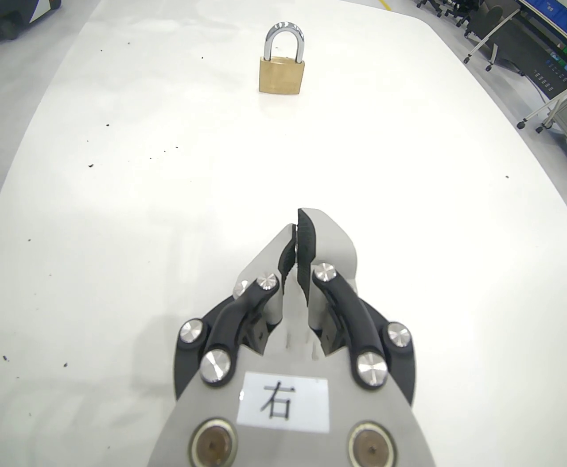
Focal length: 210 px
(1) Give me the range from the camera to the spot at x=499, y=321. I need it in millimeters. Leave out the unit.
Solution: 155
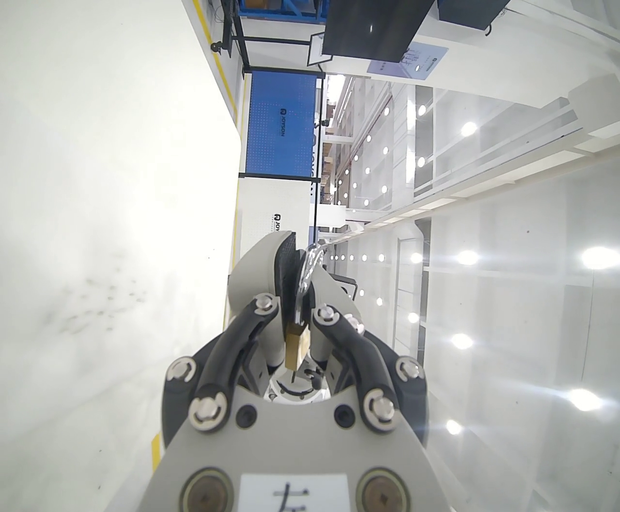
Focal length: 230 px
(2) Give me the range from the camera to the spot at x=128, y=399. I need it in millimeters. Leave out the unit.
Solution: 250
